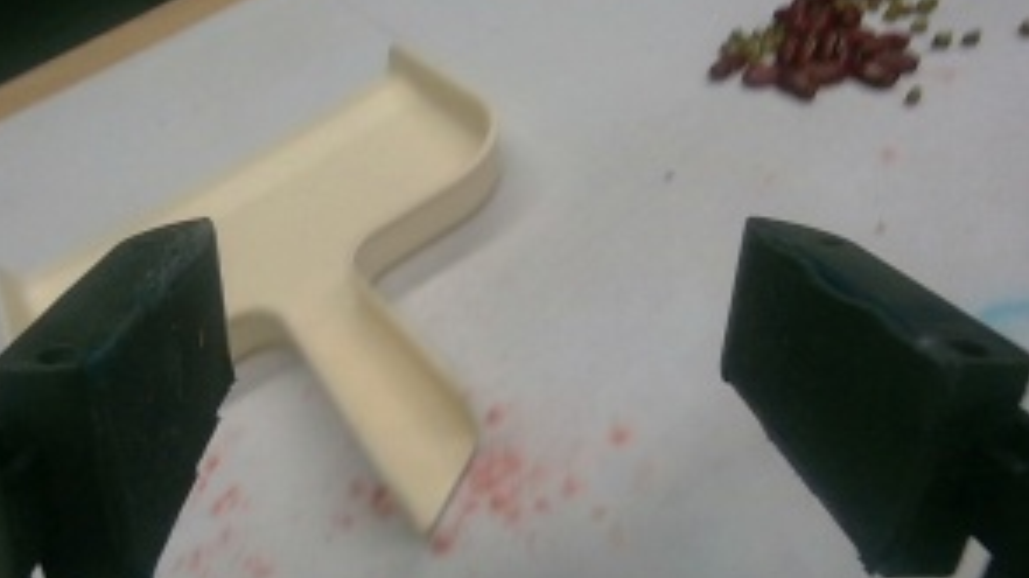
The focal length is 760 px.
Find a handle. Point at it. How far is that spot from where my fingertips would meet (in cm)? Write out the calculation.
Where the fingertips would meet: at (471, 286), depth ≈ 10.8 cm
Handle: at (393, 394), depth ≈ 21.2 cm
Forward = object depth - fingertip depth = 21.2 - 10.8 = 10.4 cm
Right of the fingertips ≈ -1.7 cm
Down from the fingertips ≈ 2.5 cm
Distance = sqrt(forward^2 + right^2 + down^2) = sqrt(10.4^2 + (-1.7)^2 + 2.5^2) = 10.8 cm
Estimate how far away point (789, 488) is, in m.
0.168
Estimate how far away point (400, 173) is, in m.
0.275
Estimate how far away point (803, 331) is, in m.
0.092
